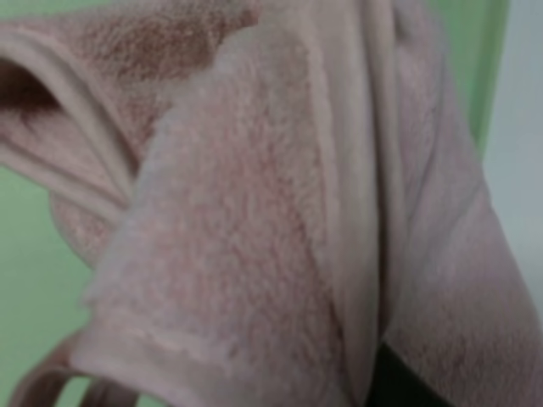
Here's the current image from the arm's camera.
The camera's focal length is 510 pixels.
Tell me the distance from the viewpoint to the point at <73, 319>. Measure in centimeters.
About 22 cm.
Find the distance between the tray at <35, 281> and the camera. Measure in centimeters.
The depth is 22 cm.
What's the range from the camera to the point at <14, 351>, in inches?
It's roughly 8 in from the lens.
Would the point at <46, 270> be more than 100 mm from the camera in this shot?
Yes
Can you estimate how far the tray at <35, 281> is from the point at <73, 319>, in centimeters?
It's about 2 cm.
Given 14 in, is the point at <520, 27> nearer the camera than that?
Yes
